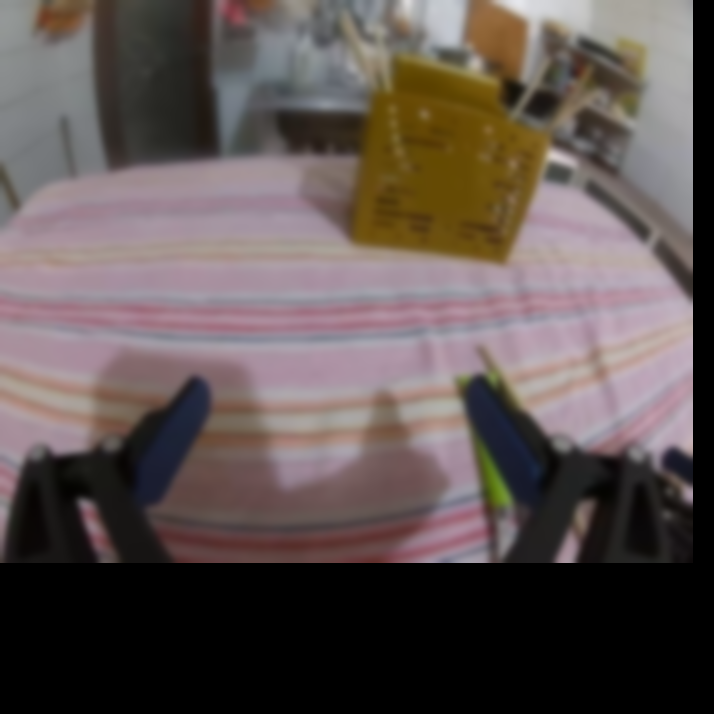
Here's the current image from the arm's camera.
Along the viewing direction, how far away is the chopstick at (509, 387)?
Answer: 0.165 m
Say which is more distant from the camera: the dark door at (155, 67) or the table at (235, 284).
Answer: the dark door
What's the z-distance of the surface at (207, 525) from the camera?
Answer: 0.095 m
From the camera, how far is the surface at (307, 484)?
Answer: 0.119 m
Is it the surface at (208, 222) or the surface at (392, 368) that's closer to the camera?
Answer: the surface at (392, 368)
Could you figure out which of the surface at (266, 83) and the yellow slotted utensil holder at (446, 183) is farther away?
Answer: the surface at (266, 83)
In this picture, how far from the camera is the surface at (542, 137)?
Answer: 0.195 m
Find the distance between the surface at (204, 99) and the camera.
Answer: 1.182 m
